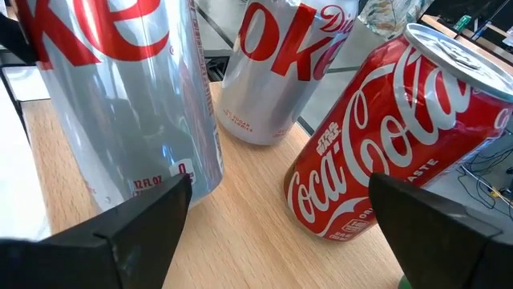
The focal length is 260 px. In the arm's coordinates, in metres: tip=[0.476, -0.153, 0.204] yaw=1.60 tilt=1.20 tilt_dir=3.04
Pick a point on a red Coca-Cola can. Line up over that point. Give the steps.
Red Coca-Cola can: pixel (421, 111)
Spot straight below the gripper: (239, 250)
Gap right in the picture ≈ 0.043 m
Gap up in the picture ≈ 0.015 m
Picture right, in the arm's axes = (cos(yaw), sin(yaw)) = (cos(1.60), sin(1.60)) = (-0.029, 1.000)
Picture up, in the arm's axes = (-sin(yaw), cos(yaw)) = (-1.000, -0.029)
Move = gap right · picture right + gap up · picture up = 0.043 · (-0.029, 1.000) + 0.015 · (-1.000, -0.029) = (-0.016, 0.043) m
New position = tip + move = (0.476, -0.153) + (-0.016, 0.043) = (0.460, -0.110) m
Distance to move = √((-0.016)² + 0.043²) = 0.046 m
Lined up before moving (within 0.02 m)? 0.046 ≥ 0.02, so no
